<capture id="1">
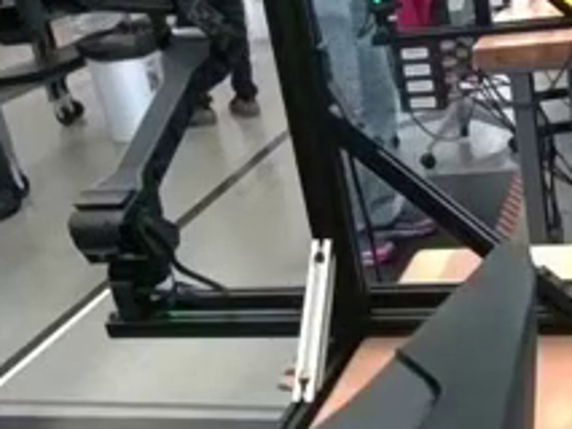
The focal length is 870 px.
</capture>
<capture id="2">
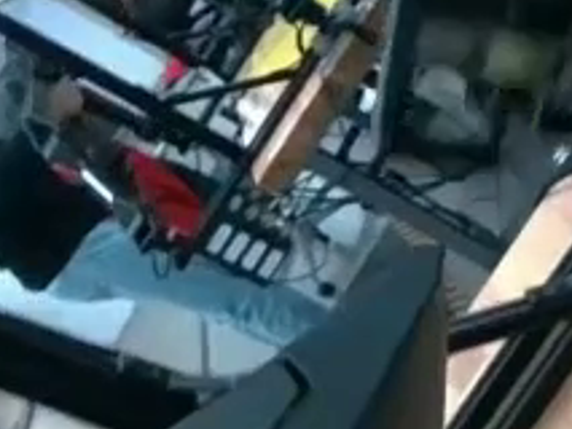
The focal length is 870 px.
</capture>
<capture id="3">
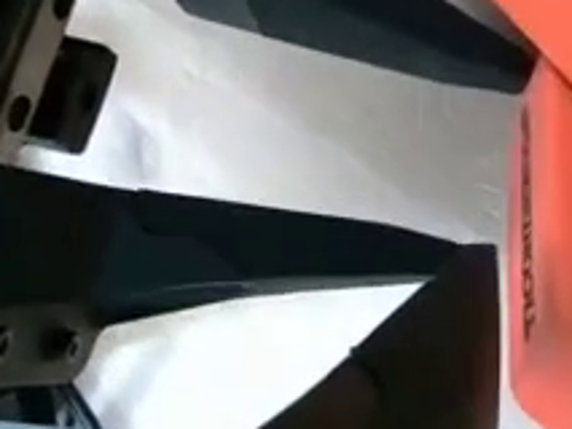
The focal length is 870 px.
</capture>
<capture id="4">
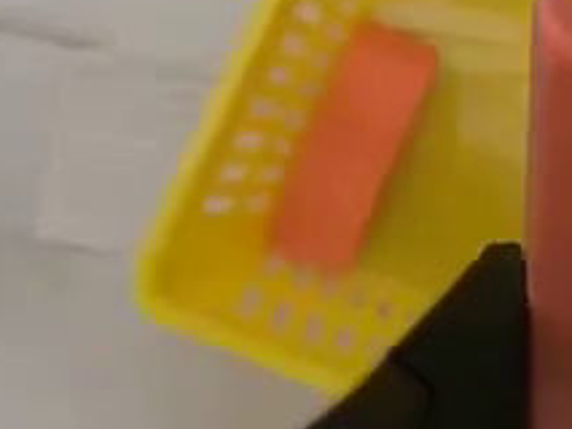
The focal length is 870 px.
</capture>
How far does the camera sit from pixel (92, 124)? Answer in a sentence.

Seen from the camera, pixel (92, 124) lies at a depth of 8.9 inches.

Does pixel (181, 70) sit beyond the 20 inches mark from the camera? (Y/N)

N

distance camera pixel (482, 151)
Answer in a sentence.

From the viewpoint of this photo, pixel (482, 151) is 8.4 inches away.

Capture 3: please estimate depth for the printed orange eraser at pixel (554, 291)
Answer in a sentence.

The printed orange eraser at pixel (554, 291) lies at roughly 4.0 inches from the camera.

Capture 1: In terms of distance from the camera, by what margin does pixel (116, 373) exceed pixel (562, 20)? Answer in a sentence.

Along the optical axis, pixel (116, 373) is offset behind pixel (562, 20) by 22.9 inches.

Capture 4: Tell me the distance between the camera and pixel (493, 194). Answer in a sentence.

The photo places pixel (493, 194) at a depth of 8.4 inches.

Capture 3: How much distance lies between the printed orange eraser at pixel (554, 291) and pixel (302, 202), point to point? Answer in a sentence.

The distance from the printed orange eraser at pixel (554, 291) to pixel (302, 202) is 5.3 inches.

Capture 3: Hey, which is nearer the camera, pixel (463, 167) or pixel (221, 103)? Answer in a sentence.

Of pixel (221, 103) and pixel (463, 167), the one nearer the lens is pixel (463, 167).

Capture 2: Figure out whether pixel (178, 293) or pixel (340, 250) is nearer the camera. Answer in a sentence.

Measured from the camera, the closer of pixel (340, 250) and pixel (178, 293) is pixel (178, 293).

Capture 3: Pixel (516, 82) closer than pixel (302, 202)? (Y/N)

Y

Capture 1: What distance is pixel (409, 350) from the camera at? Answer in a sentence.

Pixel (409, 350) is at a depth of 3.0 inches.

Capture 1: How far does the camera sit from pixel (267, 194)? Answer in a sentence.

Relative to the camera, pixel (267, 194) sits at a depth of 150.3 inches.

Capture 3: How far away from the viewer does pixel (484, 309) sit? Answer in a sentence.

From the look of it, pixel (484, 309) is 3.3 inches from the camera.

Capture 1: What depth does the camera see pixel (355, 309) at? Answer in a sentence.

The scene depth at pixel (355, 309) is 34.7 inches.

